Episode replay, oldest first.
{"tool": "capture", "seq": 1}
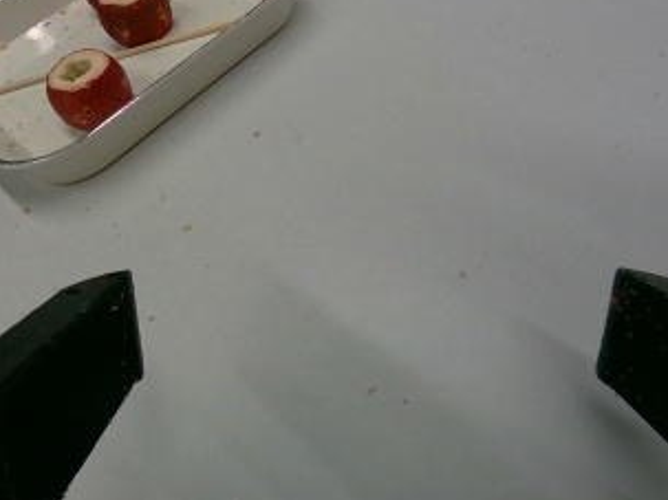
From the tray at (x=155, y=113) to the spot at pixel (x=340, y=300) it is 11 cm.
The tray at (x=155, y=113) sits 18 cm from the camera.
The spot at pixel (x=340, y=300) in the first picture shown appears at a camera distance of 13 cm.
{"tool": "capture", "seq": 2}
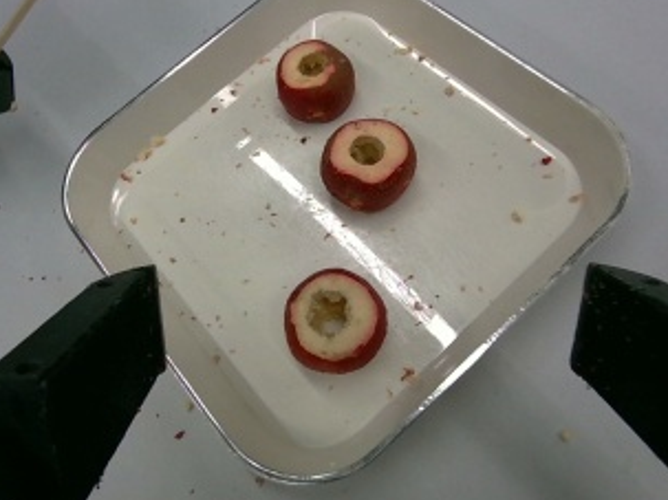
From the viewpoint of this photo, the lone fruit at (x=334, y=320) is 14 cm away.
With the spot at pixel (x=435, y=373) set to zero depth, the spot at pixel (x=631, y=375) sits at -6 cm.
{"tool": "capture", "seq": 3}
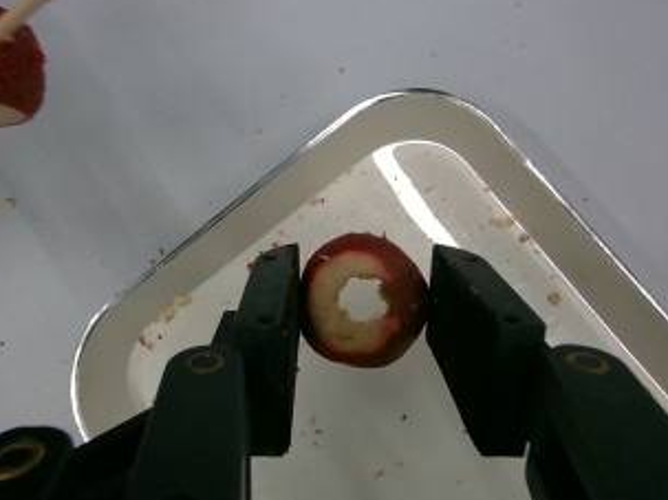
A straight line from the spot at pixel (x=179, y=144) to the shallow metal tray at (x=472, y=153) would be 10 cm long.
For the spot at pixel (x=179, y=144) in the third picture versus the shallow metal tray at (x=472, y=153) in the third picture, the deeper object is the spot at pixel (x=179, y=144) in the third picture.
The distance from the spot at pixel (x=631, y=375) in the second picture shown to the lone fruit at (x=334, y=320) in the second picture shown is 8 cm.
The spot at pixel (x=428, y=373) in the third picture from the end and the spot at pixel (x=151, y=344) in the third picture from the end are 8 cm apart.
